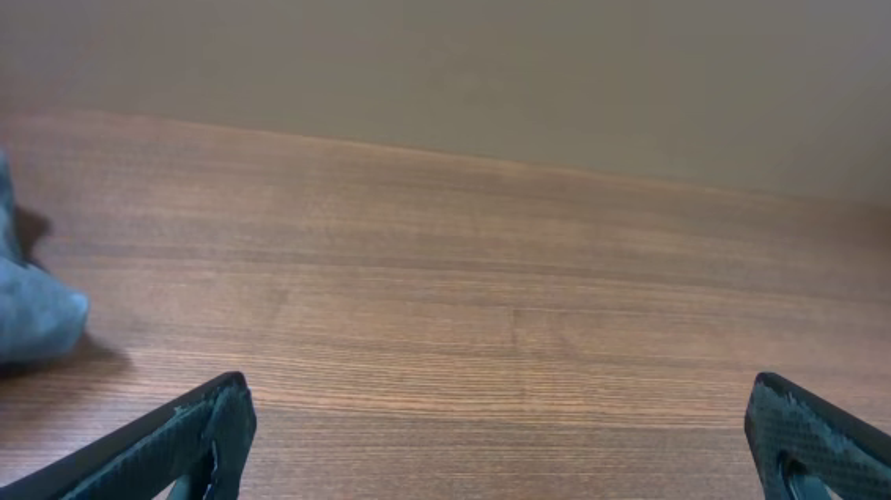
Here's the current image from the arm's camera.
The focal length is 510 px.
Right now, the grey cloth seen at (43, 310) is 27.6 cm from the gripper tips.
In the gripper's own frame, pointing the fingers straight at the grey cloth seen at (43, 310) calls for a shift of 22.8 cm to the left and 7.9 cm down.
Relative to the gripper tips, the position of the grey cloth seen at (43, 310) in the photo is higher.
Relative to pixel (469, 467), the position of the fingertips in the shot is higher.
